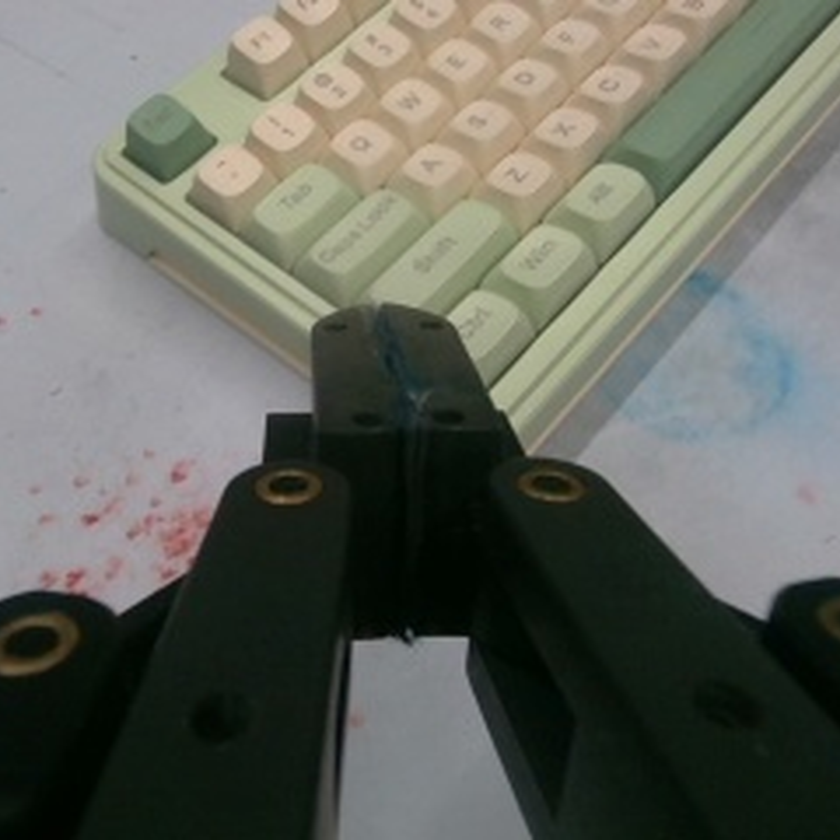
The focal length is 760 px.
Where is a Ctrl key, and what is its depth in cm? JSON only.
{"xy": [169, 138], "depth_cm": 19.6}
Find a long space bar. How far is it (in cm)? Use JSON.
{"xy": [673, 134], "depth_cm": 18.1}
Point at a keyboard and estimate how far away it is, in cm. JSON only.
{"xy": [477, 162], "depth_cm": 18.8}
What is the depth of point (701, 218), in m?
0.18
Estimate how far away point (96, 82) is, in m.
0.27
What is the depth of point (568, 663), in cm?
6.2
